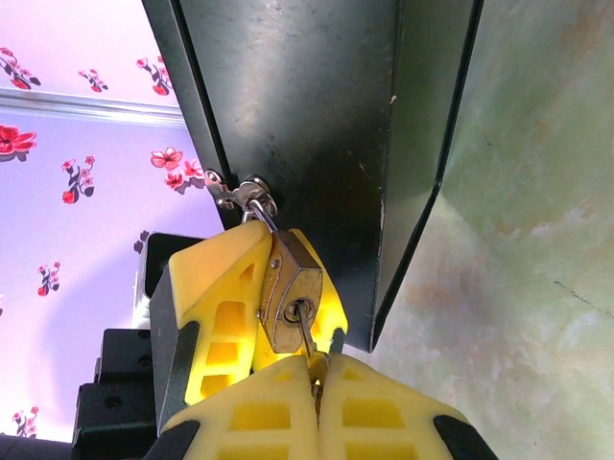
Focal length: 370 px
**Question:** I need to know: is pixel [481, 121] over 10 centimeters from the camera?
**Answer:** yes

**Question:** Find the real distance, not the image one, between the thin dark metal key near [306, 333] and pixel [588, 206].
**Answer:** Estimated: 15.5 centimeters.

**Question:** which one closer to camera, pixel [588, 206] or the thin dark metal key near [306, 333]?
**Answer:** The thin dark metal key near [306, 333], I think.

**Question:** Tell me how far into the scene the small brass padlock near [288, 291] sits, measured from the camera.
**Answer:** Maybe 10.3 centimeters.

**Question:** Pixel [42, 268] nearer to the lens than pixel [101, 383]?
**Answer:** no

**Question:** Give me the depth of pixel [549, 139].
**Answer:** 20.2 centimeters from the camera.

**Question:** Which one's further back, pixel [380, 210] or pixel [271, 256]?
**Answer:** That would be pixel [380, 210].

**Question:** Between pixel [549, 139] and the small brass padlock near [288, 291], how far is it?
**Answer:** That's roughly 18.1 centimeters.

